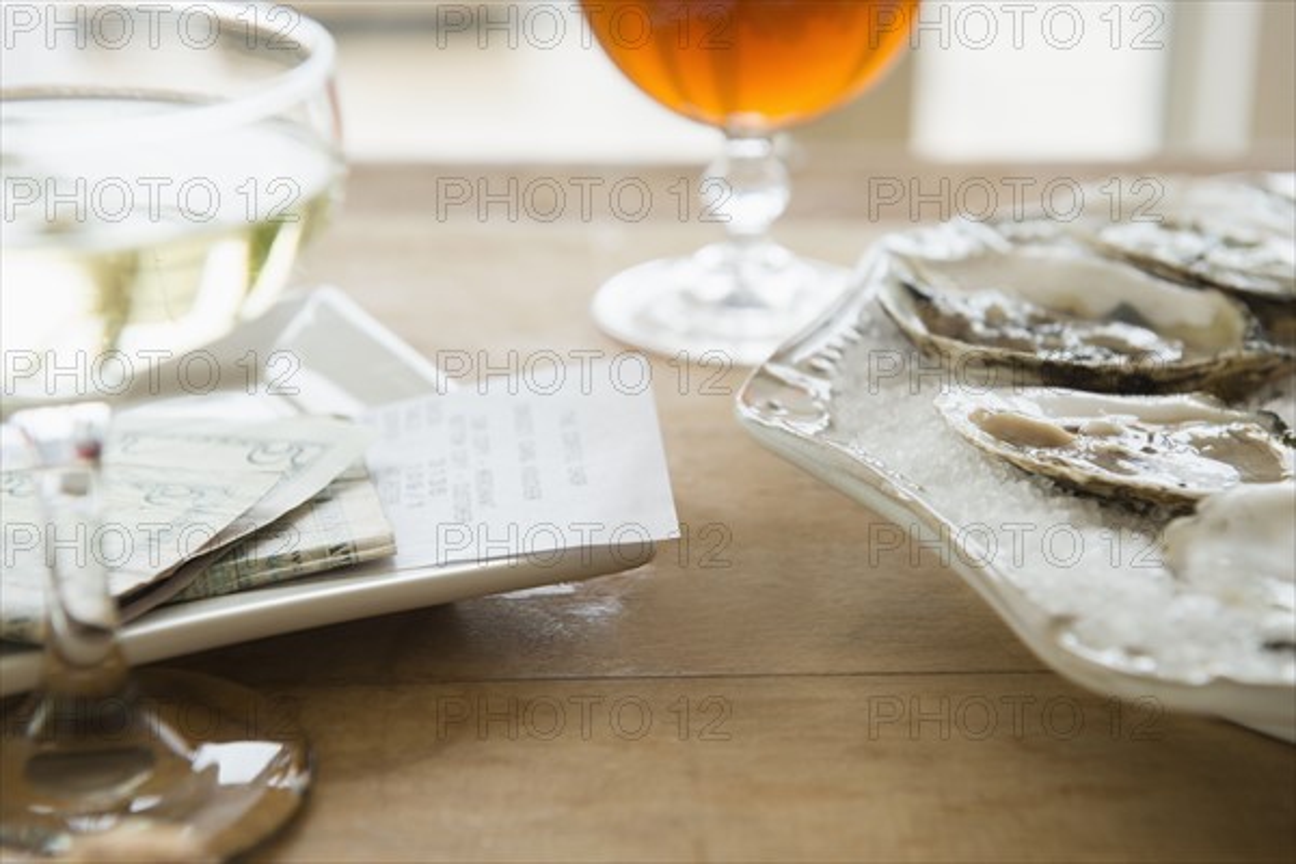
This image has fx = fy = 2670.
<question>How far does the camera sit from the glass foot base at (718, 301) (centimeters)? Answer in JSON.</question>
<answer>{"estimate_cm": 70.1}</answer>
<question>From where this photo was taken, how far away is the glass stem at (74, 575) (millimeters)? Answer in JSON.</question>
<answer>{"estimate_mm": 467}</answer>
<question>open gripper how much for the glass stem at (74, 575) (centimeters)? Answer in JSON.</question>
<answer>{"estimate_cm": 1.0}</answer>
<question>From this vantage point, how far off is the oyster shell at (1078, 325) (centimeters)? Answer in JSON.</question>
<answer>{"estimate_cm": 60.7}</answer>
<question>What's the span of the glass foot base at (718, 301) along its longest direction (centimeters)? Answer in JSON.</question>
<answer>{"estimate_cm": 6.7}</answer>
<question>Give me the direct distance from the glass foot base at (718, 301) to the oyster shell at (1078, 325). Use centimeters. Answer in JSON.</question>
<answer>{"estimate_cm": 12.3}</answer>
